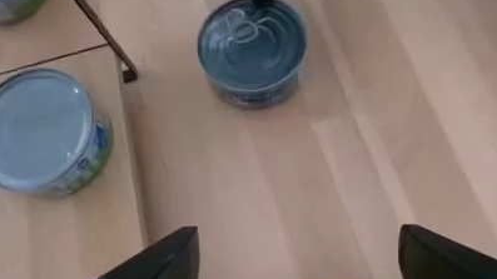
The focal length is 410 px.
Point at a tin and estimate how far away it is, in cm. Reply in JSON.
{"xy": [251, 40], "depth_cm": 32.5}
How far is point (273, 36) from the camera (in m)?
0.323
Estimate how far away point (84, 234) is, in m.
0.278
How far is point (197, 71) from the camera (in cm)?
35.9
